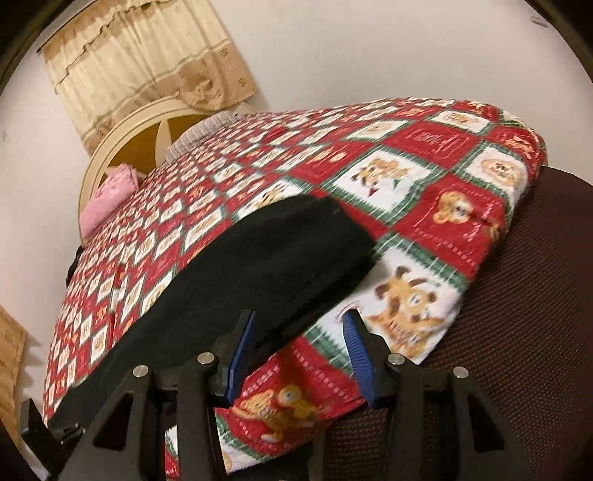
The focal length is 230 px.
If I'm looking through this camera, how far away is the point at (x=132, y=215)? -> 78.2 cm, roughly.
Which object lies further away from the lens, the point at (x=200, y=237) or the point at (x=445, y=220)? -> The point at (x=200, y=237), it's more distant.
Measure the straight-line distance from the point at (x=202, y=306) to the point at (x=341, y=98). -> Estimated: 164.4 cm.
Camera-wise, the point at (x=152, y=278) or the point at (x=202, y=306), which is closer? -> The point at (x=202, y=306) is in front.
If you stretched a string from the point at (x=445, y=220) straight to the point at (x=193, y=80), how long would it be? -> ~195.7 cm
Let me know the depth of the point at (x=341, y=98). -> About 130.3 cm.
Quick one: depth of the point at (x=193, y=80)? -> Roughly 124.1 cm from the viewpoint.
